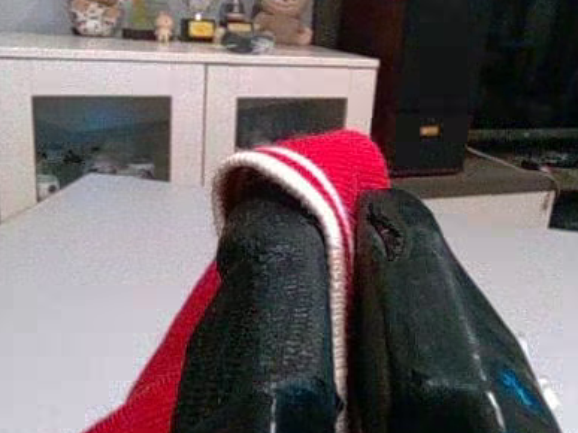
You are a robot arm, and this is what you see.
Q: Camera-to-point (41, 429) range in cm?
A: Roughly 42.8 centimetres from the viewpoint.
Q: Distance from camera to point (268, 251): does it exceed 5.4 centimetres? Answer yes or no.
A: yes
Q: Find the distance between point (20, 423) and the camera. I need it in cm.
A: Estimated at 43.1 centimetres.
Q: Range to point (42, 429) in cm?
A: Somewhere near 42.8 centimetres.
